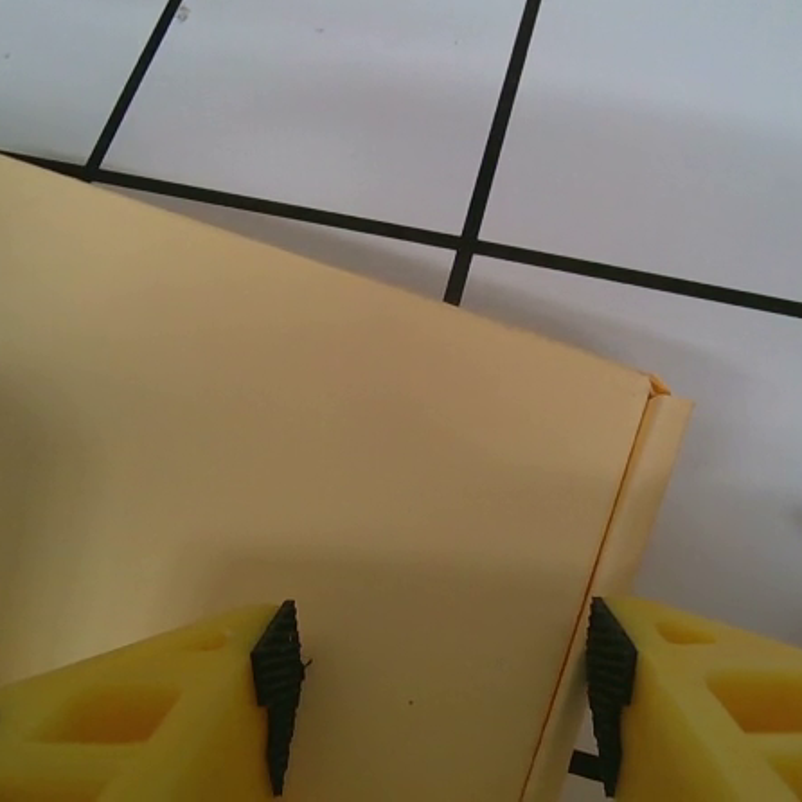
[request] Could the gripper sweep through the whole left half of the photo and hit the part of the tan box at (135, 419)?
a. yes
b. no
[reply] a
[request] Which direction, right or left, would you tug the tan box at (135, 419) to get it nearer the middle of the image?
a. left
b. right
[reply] b
